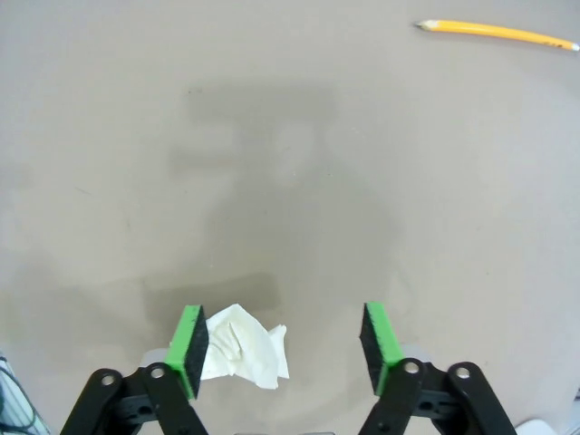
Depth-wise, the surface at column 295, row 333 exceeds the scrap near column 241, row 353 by 1.3 inches.
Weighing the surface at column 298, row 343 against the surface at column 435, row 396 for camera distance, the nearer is the surface at column 435, row 396.
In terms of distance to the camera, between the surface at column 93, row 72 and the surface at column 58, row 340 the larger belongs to the surface at column 58, row 340.
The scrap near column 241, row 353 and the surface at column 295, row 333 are 1.8 inches apart.
